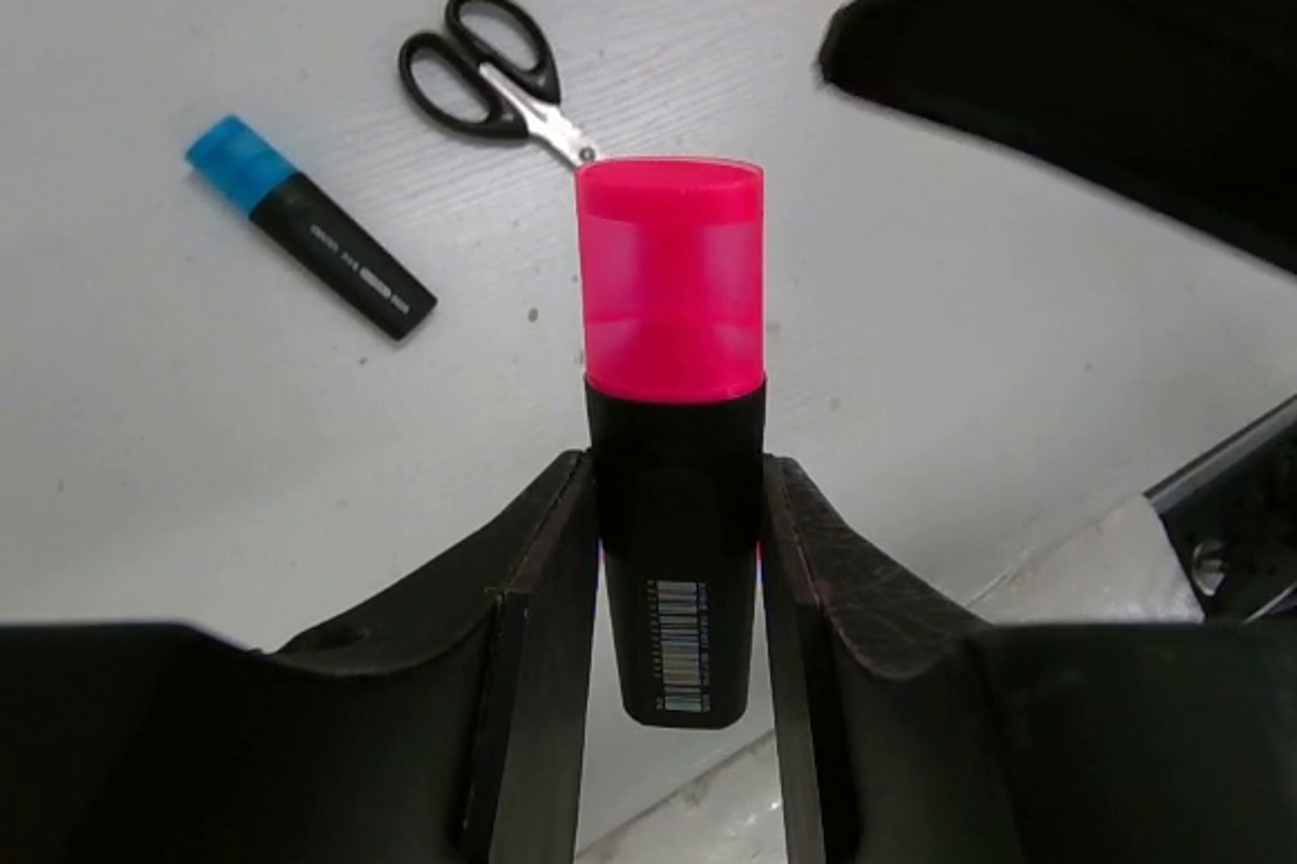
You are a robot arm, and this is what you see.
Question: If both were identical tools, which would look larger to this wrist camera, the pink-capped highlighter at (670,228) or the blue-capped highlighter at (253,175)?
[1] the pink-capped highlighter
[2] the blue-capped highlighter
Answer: 1

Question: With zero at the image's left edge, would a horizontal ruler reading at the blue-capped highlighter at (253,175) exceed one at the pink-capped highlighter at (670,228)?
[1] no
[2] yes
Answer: 1

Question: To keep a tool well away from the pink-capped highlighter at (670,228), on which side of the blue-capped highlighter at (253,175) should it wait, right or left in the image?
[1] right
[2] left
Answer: 2

